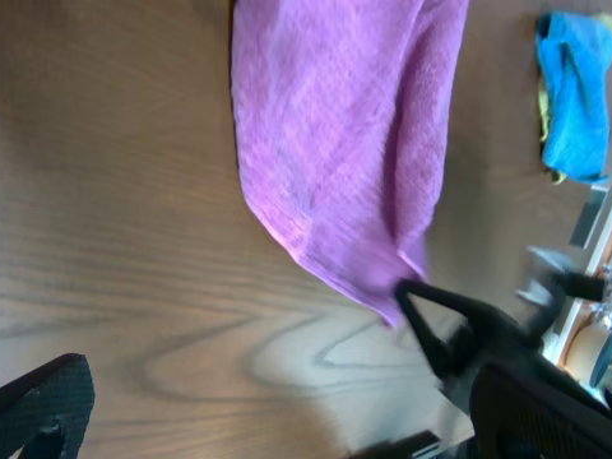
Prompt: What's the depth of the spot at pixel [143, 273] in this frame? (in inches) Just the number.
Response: 9.8

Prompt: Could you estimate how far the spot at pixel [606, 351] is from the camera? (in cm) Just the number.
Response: 117.6

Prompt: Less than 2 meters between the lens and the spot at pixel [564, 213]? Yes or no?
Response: yes

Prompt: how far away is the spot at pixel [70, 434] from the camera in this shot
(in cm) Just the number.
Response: 8.4

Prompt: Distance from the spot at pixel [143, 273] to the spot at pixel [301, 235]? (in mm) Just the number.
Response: 124

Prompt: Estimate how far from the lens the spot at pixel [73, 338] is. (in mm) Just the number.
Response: 230

